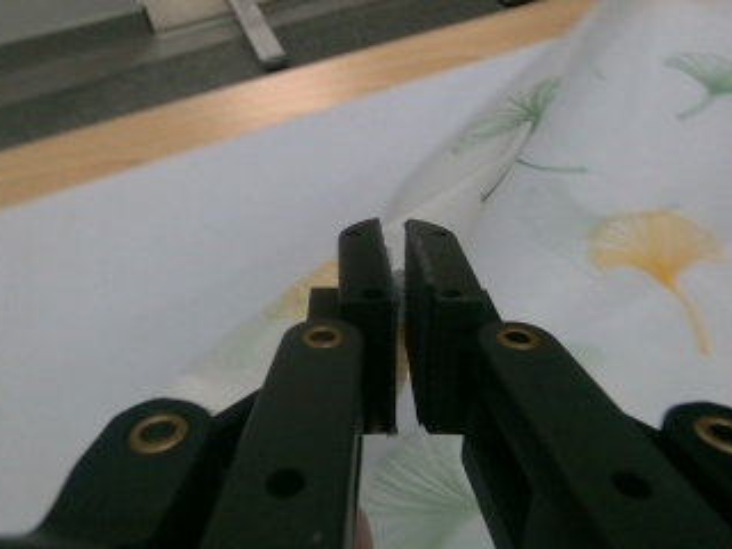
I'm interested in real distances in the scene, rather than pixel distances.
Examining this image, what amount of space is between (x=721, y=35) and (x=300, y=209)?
26.1 centimetres

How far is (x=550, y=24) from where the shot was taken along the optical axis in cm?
30.1

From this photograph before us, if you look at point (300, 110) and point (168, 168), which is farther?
point (300, 110)

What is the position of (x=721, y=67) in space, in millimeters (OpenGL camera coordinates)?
(189, 110, -265)

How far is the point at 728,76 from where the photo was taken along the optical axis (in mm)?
261

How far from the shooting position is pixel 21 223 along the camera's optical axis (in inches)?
8.08

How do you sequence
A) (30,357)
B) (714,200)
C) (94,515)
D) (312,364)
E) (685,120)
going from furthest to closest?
(685,120)
(714,200)
(30,357)
(312,364)
(94,515)

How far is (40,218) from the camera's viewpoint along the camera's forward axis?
0.678 feet

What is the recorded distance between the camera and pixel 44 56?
1.407 metres

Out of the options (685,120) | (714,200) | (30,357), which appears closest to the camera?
(30,357)

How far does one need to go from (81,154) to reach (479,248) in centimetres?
19.1

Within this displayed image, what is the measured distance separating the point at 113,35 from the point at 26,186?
5.050ft

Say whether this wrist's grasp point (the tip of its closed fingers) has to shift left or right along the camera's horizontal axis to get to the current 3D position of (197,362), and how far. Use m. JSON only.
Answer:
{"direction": "left", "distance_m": 0.062}

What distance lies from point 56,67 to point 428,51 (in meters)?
1.511

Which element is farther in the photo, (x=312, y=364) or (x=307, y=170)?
(x=307, y=170)

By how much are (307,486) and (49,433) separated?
0.488 feet

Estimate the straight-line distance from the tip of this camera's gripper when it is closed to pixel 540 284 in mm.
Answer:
104

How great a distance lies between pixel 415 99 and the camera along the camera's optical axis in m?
0.249

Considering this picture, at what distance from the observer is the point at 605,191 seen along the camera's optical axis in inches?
8.50

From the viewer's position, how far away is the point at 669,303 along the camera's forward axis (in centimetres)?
18.5

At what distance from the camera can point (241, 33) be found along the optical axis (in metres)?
1.512

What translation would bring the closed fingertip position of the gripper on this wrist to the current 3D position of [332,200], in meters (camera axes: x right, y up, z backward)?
(-0.018, 0.027, -0.106)

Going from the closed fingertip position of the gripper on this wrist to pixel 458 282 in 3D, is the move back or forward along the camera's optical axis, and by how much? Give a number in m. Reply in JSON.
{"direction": "back", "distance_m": 0.021}

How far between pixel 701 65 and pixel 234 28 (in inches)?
60.34

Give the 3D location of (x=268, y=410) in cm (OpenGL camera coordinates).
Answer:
(-1.2, -1.7, -6.2)

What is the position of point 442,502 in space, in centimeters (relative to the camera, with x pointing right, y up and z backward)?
(2.3, -6.9, -14.9)

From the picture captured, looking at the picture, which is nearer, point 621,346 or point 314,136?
point 621,346
